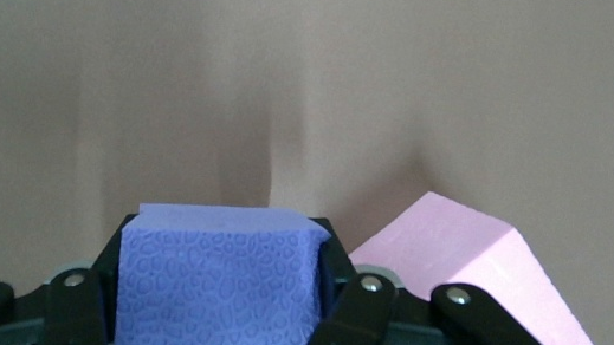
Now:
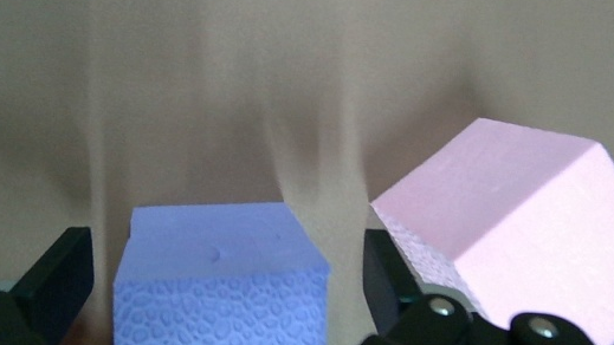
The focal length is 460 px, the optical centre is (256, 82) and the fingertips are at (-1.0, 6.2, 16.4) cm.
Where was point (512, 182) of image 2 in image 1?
[443, 260]
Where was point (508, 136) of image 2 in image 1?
[448, 213]
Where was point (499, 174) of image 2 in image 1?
[435, 250]
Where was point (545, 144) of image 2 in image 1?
[475, 224]
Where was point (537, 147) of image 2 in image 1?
[469, 226]
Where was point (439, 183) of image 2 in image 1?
[387, 255]
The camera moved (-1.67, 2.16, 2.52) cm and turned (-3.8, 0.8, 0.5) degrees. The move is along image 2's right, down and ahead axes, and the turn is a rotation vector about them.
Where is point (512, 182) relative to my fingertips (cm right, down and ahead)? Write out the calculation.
In image 1: (443, 260)
Lens distortion: small
With the camera's turn undone = (443, 260) rotated by (3.8, -0.8, -0.5) degrees = (433, 223)
Disparity in x = 433 - 512 = -79 px
Pixels from centre = 433 - 256 = 177 px
Depth = (focal length * move right - pixels from centre * move ahead) / disparity = (460 * (-1.67) - 177 * 2.52) / (-79) = (-768.2 - 446.04) / (-79) = -1214.24 / (-79) = 15.4 cm
Right of the camera = (x - centre x) * depth / focal length = (512 - 256) * 15.4 / 460 = 8.6 cm
Down from the camera = (y - centre y) * depth / focal length = (182 - 82) * 15.4 / 460 = 3.3 cm
Offset = (right, down, depth) - fingertips = (8.6, 3.3, 15.4) - (-1.0, 6.2, 16.4) = (9.6, -2.9, -1.0) cm
If I closed now, would that point be between the fingertips? no
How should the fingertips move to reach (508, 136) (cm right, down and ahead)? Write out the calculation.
In image 1: (448, 213)
Lens distortion: small
With the camera's turn undone = (448, 213) rotated by (3.8, -0.8, -0.5) degrees = (438, 178)
Disparity in x = 438 - 508 = -70 px
Pixels from centre = 438 - 256 = 182 px
Depth = (focal length * move right - pixels from centre * move ahead) / disparity = (460 * (-1.67) - 182 * 2.52) / (-70) = (-768.2 - 458.64) / (-70) = -1226.84 / (-70) = 17.5 cm
Right of the camera = (x - centre x) * depth / focal length = (508 - 256) * 17.5 / 460 = 9.6 cm
Down from the camera = (y - centre y) * depth / focal length = (136 - 82) * 17.5 / 460 = 2.1 cm
Offset = (right, down, depth) - fingertips = (9.6, 2.1, 17.5) - (-1.0, 6.2, 16.4) = (10.6, -4.1, 1.1) cm
If I closed now, would that point be between the fingertips? no
